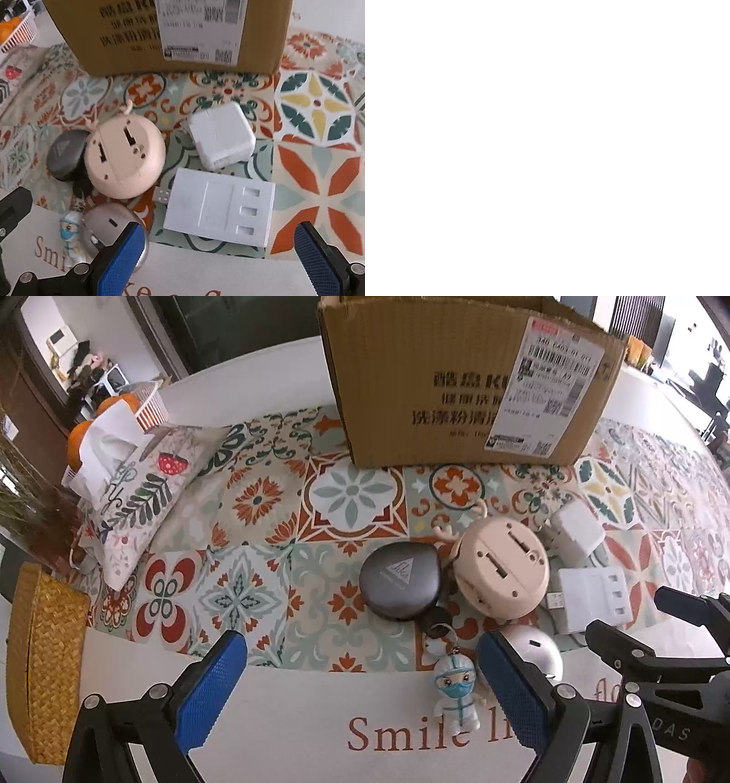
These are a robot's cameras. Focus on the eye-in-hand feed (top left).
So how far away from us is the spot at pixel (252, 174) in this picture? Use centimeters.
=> 17.0cm
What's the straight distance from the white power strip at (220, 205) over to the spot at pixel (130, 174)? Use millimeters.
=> 70mm
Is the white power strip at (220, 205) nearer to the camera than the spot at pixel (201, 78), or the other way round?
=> the white power strip at (220, 205)
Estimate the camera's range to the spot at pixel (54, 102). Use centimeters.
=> 27.2cm
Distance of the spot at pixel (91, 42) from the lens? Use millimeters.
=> 203mm
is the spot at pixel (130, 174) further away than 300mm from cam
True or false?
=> false
